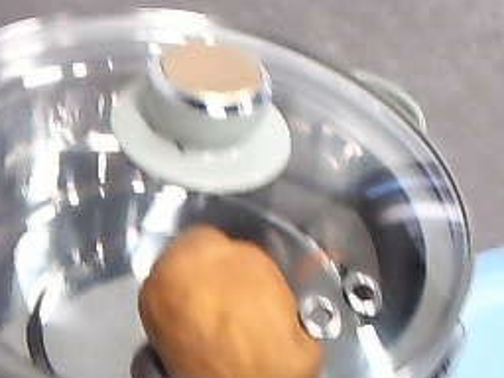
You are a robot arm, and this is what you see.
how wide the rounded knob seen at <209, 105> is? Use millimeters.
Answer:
43
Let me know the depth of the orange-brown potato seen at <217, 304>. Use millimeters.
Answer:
384
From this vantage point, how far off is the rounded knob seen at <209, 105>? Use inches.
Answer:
12.6
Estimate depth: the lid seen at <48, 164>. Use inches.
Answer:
16.9
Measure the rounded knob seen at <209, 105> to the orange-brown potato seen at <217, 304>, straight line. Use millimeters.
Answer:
98
